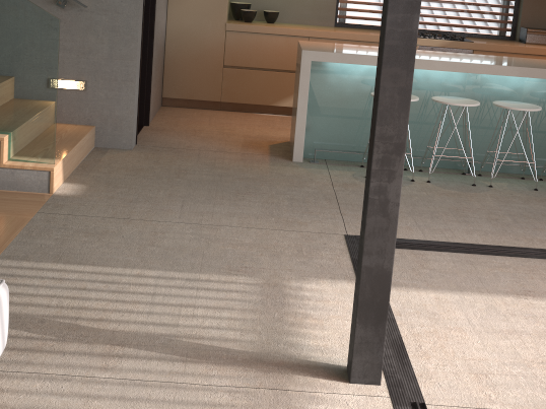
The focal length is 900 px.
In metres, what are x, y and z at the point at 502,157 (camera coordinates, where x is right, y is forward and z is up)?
(1.89, 7.36, 0.38)

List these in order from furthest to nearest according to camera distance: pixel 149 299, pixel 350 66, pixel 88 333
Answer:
1. pixel 350 66
2. pixel 149 299
3. pixel 88 333

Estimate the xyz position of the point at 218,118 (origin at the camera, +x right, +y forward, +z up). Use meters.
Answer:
(-0.53, 8.74, 0.84)

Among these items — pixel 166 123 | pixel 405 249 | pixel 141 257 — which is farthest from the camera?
pixel 166 123

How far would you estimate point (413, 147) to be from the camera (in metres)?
7.33

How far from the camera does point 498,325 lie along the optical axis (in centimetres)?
432

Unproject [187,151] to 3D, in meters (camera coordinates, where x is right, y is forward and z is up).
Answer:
(-0.69, 7.23, 0.43)

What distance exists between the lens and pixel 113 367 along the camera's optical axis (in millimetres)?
3557

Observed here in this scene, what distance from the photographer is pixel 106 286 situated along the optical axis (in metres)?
4.34

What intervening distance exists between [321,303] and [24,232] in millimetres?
1756

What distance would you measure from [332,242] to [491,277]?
3.02 feet

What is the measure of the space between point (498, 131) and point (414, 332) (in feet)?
10.6

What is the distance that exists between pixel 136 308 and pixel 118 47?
10.9 feet

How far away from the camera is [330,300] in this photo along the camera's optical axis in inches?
173

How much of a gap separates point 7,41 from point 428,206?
3.00m

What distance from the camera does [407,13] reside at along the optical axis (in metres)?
3.20

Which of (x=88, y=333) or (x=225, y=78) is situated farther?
(x=225, y=78)

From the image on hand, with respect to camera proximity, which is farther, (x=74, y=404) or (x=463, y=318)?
(x=463, y=318)

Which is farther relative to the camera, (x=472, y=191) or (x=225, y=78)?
(x=225, y=78)

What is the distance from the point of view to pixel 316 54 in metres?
6.95

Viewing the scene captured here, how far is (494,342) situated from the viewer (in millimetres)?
4125

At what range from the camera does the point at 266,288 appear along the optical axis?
14.7 feet

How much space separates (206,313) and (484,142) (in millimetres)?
3913
